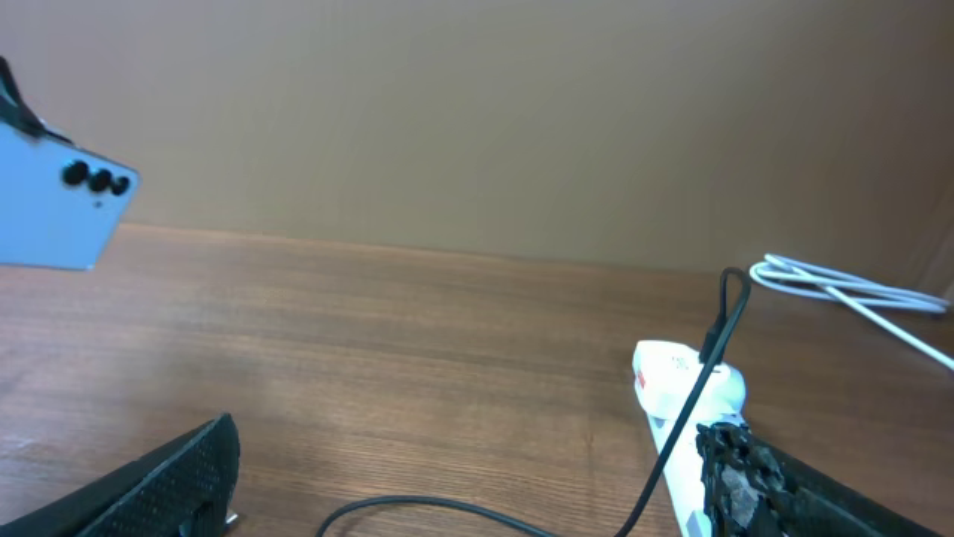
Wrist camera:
Operator check: the phone left or right of TCP?
[1] right
[2] left
=> [2]
how much further forward from the gripper tips to the phone
[1] 50.7 cm
[2] 29.9 cm
[3] 10.4 cm
[4] 17.7 cm
=> [4]
